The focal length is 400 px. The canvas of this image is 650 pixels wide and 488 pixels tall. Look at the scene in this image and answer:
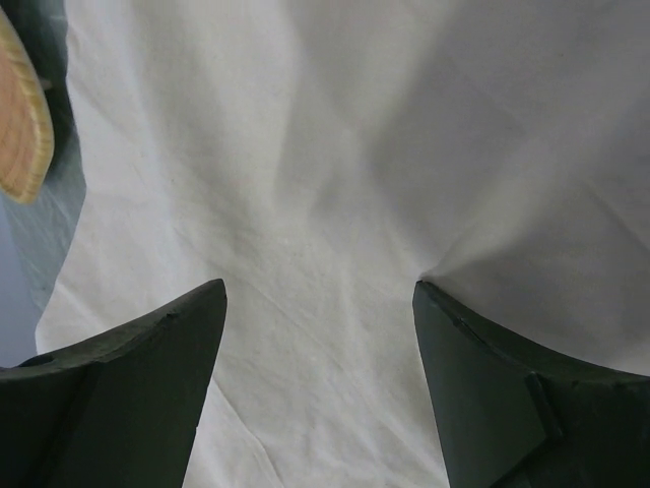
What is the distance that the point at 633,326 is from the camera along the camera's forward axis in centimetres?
10.9

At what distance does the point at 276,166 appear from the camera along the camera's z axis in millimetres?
167

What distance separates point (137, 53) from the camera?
19.0 cm

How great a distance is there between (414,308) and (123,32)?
186 millimetres

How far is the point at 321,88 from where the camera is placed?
13.8cm

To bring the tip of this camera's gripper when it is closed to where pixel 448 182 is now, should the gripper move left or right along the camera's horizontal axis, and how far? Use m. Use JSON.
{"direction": "right", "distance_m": 0.041}

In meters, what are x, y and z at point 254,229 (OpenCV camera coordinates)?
(-0.038, -0.006, 0.193)

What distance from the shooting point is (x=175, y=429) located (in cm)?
10.3

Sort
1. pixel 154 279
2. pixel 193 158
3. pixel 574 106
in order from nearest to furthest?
pixel 574 106, pixel 193 158, pixel 154 279

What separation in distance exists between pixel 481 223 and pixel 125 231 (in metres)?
0.24

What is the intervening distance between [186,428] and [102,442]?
42mm

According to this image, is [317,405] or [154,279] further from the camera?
[154,279]

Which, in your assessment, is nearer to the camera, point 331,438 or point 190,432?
point 190,432

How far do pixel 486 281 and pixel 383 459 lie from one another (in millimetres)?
111

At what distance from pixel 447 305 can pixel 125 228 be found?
0.23 metres

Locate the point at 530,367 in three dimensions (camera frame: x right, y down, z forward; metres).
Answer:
(0.035, 0.022, 0.070)

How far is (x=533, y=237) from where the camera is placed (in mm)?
116

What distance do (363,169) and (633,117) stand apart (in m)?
0.08

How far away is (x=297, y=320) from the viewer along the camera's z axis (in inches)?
7.99

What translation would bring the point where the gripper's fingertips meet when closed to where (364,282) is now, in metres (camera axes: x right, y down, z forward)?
(0.018, -0.002, 0.015)

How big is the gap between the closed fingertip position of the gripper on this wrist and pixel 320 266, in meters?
0.03

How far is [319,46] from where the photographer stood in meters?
0.13

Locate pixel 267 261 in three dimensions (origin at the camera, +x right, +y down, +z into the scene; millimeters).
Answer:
(-33, 10, 198)

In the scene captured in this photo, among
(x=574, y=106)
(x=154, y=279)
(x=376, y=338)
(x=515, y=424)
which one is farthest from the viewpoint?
(x=154, y=279)

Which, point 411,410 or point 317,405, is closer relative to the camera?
point 411,410

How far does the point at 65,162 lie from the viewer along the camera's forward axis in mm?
303

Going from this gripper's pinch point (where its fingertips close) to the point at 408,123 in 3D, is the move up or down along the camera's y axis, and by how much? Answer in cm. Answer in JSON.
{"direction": "up", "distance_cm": 5.5}
